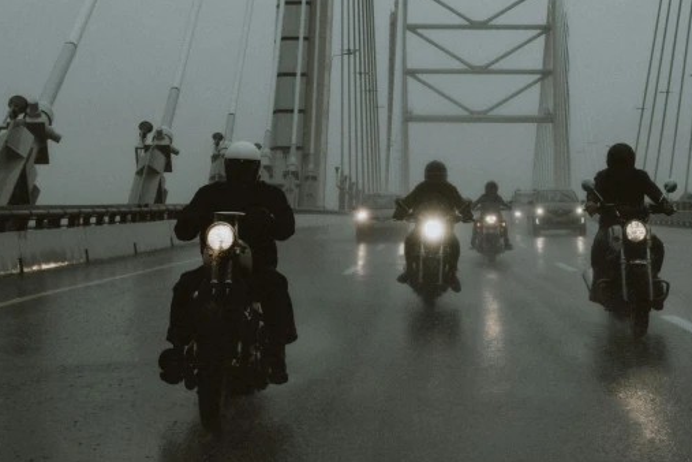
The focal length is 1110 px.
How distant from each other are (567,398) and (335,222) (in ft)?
145

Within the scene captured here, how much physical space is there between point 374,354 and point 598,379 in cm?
178

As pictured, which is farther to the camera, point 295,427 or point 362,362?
point 362,362

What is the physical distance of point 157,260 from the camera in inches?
781

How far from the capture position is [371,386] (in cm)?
661

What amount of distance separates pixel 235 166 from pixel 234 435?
141cm

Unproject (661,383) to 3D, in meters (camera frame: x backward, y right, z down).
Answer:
(-6.59, 1.88, 0.91)

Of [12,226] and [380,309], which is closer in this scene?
[380,309]

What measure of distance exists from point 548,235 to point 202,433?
29.2 meters

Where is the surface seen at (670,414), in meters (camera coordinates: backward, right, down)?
(-5.65, 1.66, 0.94)

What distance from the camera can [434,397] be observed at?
6245 millimetres

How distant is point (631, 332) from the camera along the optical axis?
9009mm

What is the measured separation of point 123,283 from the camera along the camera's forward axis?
566 inches

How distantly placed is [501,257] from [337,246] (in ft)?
19.7

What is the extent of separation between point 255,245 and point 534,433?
69.0 inches

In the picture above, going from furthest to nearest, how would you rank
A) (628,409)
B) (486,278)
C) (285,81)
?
(285,81) > (486,278) > (628,409)

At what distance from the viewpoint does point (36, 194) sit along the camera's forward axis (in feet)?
79.5

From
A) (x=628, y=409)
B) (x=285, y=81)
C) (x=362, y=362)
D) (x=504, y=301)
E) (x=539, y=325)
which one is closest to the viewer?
(x=628, y=409)

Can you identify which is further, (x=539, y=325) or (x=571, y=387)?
(x=539, y=325)

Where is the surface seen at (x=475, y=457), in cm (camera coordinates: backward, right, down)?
(-478, 56, 97)

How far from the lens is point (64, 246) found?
61.1ft

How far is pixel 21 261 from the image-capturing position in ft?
55.5

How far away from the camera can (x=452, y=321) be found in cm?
1005
